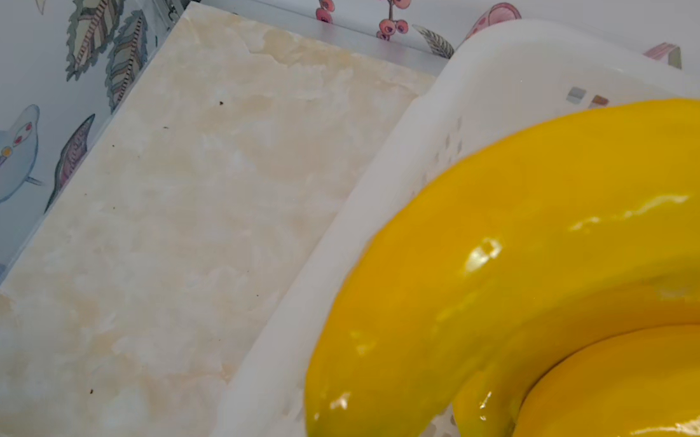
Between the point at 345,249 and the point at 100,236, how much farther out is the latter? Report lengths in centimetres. 12.9 cm.
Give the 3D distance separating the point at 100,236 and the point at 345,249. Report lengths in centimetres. 20.9 cm.
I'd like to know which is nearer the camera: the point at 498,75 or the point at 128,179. The point at 498,75.
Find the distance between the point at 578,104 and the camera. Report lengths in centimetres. 20.1 cm.
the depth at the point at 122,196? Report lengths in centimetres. 29.8 cm.
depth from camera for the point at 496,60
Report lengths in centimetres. 19.3 cm.
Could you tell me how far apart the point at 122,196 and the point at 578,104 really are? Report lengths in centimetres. 27.9 cm.
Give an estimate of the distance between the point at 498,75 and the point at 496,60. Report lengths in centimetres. 0.6 cm.
